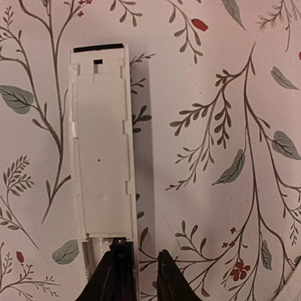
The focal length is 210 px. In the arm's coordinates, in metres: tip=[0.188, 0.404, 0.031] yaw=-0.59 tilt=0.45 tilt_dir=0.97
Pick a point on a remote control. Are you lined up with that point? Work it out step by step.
Remote control: at (102, 169)
Going straight down, the gripper lands at: (136, 258)
Error right in the image ≈ -0.013 m
Error up in the image ≈ 0.044 m
Image right, in the arm's axes = (cos(yaw), sin(yaw)) = (cos(-0.59), sin(-0.59)) = (0.831, -0.556)
Image up, in the arm's axes = (-sin(yaw), cos(yaw)) = (0.556, 0.831)
Move = error right × image right + error up × image up = -0.013 × (0.831, -0.556) + 0.044 × (0.556, 0.831) = (0.014, 0.044) m
Goal = tip + move = (0.188, 0.404) + (0.014, 0.044) = (0.202, 0.448) m
Distance to move = √(0.014² + 0.044²) = 0.046 m
Lined up (within 0.02 m)? 0.046 ≥ 0.02, so no
